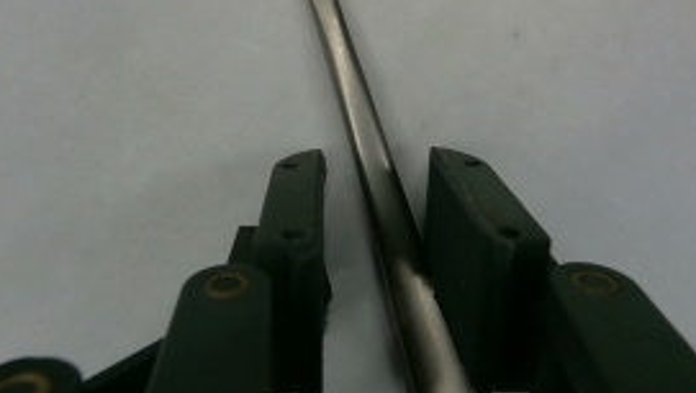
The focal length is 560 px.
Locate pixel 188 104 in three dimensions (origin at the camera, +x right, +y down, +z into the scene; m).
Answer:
(-0.031, -0.018, 0.107)

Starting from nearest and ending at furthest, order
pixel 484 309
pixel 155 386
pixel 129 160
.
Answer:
pixel 155 386 < pixel 484 309 < pixel 129 160

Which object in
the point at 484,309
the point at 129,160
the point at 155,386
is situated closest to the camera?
the point at 155,386

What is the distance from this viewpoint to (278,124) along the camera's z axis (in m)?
0.11

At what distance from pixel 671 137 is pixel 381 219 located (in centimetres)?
6.2

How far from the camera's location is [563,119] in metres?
0.11

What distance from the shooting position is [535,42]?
111 millimetres

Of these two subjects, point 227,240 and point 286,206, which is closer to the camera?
point 286,206

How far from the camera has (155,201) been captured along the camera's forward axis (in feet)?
0.35

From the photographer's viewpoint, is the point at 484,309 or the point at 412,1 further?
the point at 412,1

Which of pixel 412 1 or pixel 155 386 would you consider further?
pixel 412 1

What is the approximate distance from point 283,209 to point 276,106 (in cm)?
3.6

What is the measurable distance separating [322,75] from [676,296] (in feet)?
0.28

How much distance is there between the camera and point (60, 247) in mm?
108

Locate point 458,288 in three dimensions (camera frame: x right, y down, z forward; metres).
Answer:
(0.016, 0.013, 0.082)

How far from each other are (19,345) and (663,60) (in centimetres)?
14.0

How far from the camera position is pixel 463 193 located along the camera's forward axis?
0.264ft

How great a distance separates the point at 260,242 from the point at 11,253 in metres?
0.07

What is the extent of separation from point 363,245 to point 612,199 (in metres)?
0.05

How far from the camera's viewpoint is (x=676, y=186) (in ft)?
0.38

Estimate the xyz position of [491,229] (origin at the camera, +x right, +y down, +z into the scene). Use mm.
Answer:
(18, 4, 72)

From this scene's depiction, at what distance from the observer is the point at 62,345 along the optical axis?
109mm

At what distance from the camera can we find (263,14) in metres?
0.11
